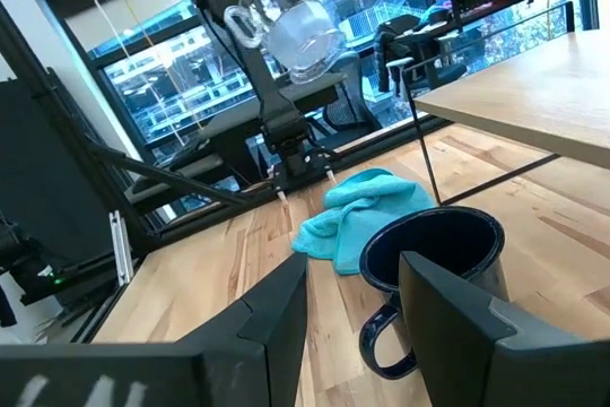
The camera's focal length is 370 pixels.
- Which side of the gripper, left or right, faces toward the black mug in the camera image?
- right
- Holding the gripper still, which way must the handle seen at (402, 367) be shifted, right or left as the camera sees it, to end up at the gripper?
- left
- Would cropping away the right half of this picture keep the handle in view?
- no
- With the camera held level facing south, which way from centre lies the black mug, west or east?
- west
